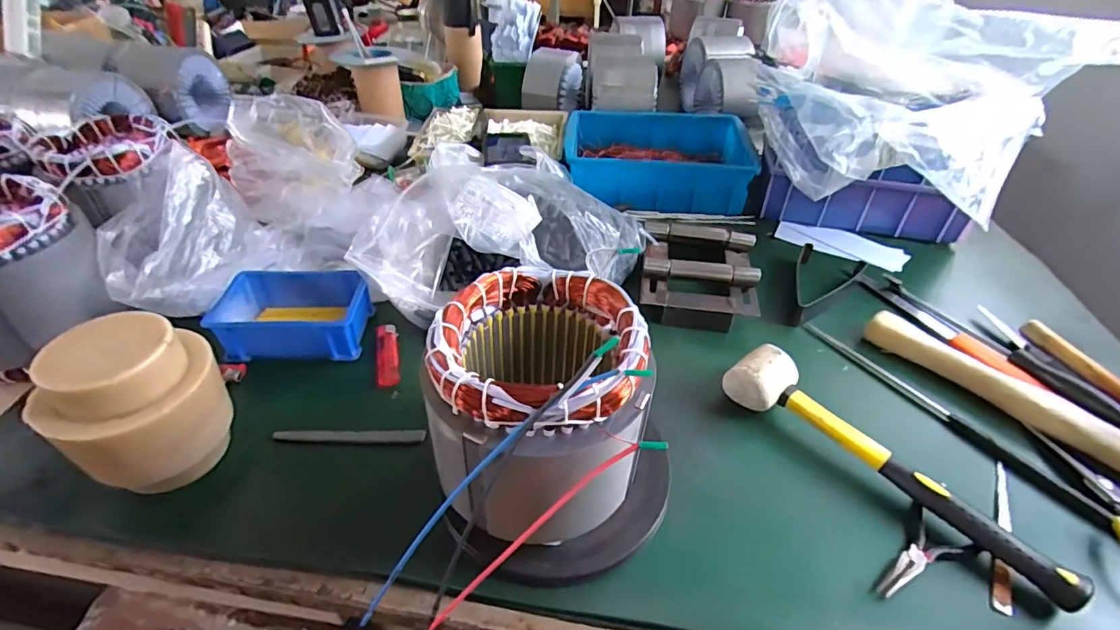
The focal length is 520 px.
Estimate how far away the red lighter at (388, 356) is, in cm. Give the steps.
Edges: (387, 324), (388, 388)
True size ≈ 6.8 cm
Apparent size = √((388 − 387)² + (388 − 324)²) = 64 px
Distance = focal length × true size ÷ apparent size = 520 × 6.8 ÷ 64 = 55.2 cm
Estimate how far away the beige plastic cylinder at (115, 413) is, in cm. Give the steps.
Edges: (21, 413), (234, 413)
True size ≈ 17.3 cm
Apparent size = 234 − 21 = 213 px
Distance = focal length × true size ÷ apparent size = 520 × 17.3 ÷ 213 = 42.2 cm
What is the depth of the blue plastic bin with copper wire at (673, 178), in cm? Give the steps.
Edges: (563, 159), (760, 167)
True size ≈ 32.6 cm
Apparent size = √((760 − 563)² + (167 − 159)²) = 197 px
Distance = focal length × true size ÷ apparent size = 520 × 32.6 ÷ 197 = 86.1 cm
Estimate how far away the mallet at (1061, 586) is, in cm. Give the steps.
Edges: (736, 362), (1073, 612)
True size ≈ 35.9 cm
Apparent size = √((1073 − 736)² + (612 − 362)²) = 420 px
Distance = focal length × true size ÷ apparent size = 520 × 35.9 ÷ 420 = 44.4 cm
